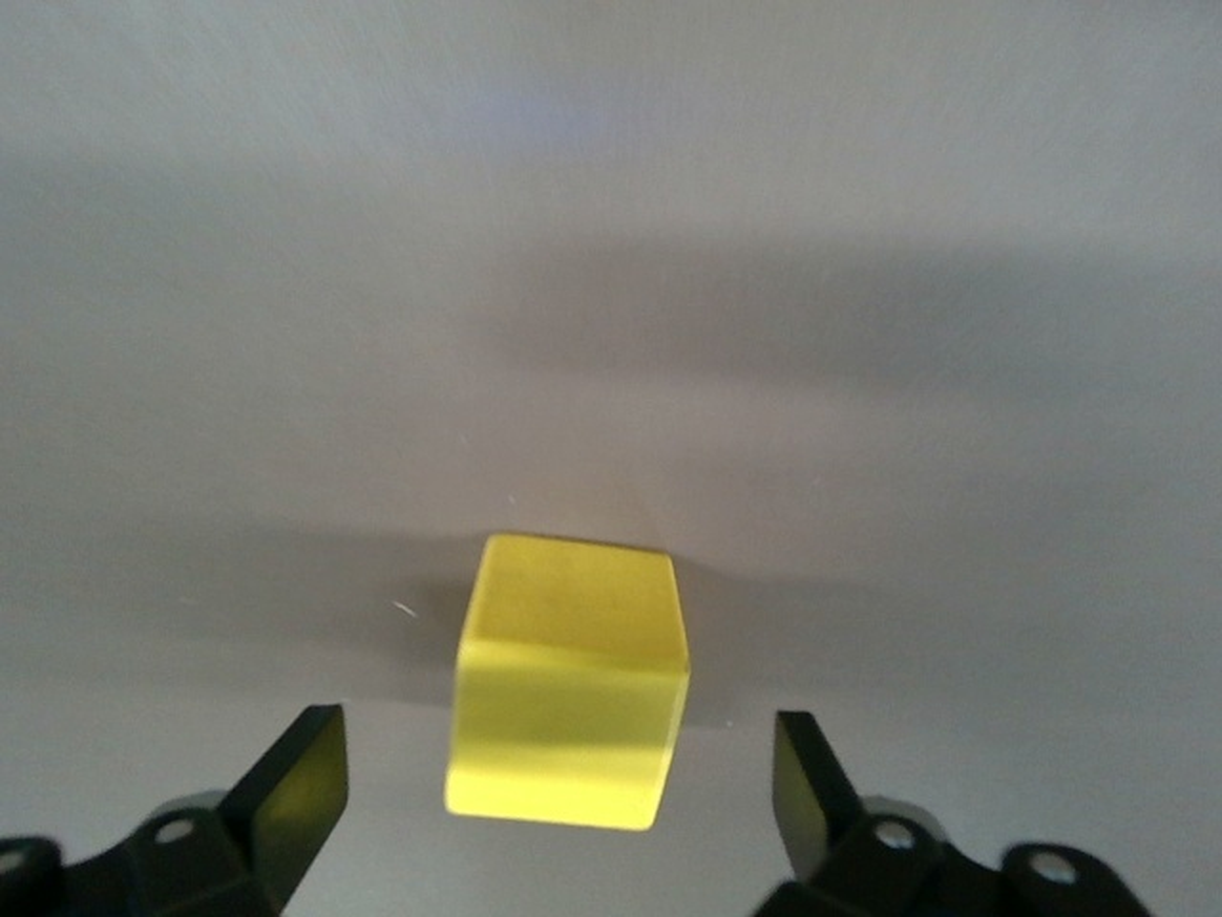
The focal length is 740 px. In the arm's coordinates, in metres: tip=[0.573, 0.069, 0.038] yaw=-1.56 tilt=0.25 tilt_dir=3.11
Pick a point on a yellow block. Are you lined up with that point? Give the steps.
Yellow block: pixel (568, 681)
Where the gripper would land: (567, 730)
Gap right in the image ≈ 0.001 m
Gap up in the image ≈ 0.016 m
Image right, in the arm's axes = (cos(yaw), sin(yaw)) = (cos(-1.56), sin(-1.56)) = (0.011, -1.000)
Image up, in the arm's axes = (-sin(yaw), cos(yaw)) = (1.000, 0.011)
Move = gap right * image right + gap up * image up = 0.001 * (0.011, -1.000) + 0.016 * (1.000, 0.011) = (0.016, -0.001) m
New position = tip + move = (0.573, 0.069) + (0.016, -0.001) = (0.589, 0.068) m
Length of the move = sqrt(0.016^2 + (-0.001)^2) = 0.016 m
Lined up (within 0.02 m)? 0.016 < 0.02, so yes
